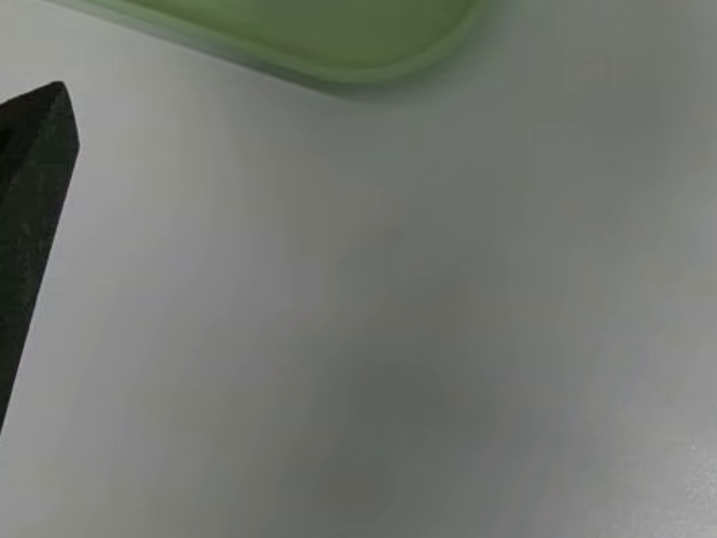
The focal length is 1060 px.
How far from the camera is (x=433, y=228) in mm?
253

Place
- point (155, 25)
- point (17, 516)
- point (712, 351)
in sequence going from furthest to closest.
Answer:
point (17, 516) → point (155, 25) → point (712, 351)

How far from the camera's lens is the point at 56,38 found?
272 millimetres

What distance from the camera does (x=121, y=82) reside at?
0.269m

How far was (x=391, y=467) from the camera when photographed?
25.8 centimetres

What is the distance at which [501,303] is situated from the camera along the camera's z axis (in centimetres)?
25.0

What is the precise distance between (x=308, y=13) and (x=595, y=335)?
0.338ft

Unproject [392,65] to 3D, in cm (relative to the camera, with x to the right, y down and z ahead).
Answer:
(0.8, -4.8, 24.7)

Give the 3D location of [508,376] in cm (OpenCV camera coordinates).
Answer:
(3.5, 2.5, 25.1)

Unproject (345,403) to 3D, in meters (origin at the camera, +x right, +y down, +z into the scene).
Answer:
(-0.003, 0.032, 0.260)

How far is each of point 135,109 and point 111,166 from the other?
0.052 ft

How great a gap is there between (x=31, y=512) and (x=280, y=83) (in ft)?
0.420

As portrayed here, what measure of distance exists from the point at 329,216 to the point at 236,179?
26 mm

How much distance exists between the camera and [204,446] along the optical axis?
0.883 feet

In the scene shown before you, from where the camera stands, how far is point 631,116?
24.1 cm

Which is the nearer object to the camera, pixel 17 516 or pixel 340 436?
pixel 340 436

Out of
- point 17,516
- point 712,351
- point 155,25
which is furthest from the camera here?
point 17,516

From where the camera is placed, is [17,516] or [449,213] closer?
[449,213]

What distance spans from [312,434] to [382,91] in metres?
0.085

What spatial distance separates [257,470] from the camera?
266mm

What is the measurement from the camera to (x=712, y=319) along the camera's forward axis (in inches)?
9.43

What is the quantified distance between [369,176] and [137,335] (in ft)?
0.237

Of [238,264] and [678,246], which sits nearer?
[678,246]
